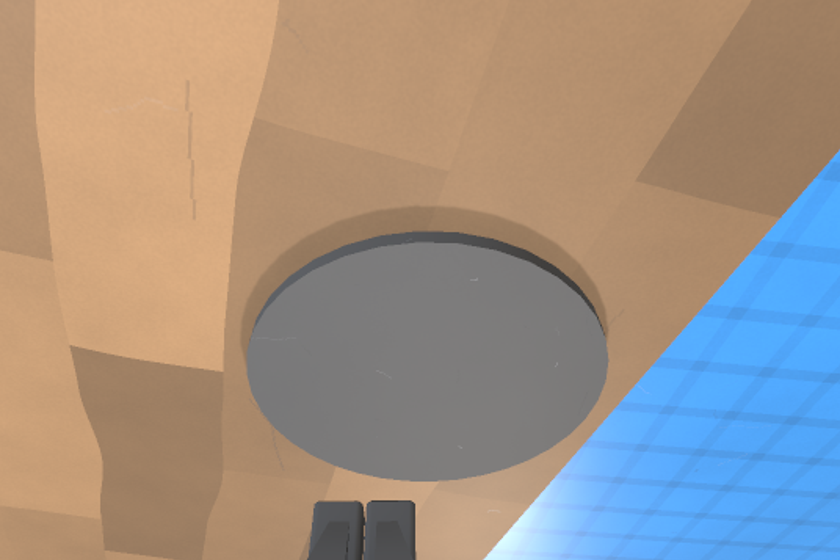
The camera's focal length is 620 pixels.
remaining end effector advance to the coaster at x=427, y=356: 4.9 centimeters.
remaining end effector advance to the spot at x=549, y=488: 5.4 centimeters.
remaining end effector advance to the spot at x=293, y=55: 5.4 centimeters.
